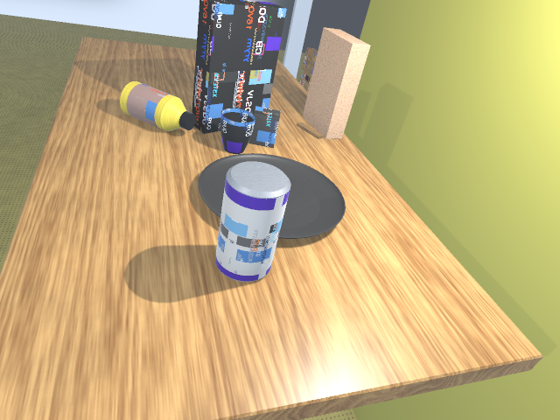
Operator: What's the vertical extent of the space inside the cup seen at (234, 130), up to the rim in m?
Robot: 0.061
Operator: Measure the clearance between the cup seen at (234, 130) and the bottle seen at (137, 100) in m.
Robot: 0.050
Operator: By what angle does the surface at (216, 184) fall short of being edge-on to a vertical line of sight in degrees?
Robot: 74
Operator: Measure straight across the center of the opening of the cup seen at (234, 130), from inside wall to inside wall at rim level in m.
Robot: 0.056
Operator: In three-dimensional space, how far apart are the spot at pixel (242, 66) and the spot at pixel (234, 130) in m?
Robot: 0.134
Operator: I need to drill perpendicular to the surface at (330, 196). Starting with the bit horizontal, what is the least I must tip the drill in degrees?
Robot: 70
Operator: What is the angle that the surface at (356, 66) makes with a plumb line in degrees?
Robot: 0
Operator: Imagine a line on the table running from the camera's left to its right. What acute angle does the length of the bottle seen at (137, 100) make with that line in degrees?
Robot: 26
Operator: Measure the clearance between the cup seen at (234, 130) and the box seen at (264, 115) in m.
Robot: 0.011
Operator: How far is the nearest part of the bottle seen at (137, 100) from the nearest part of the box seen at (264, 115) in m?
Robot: 0.098
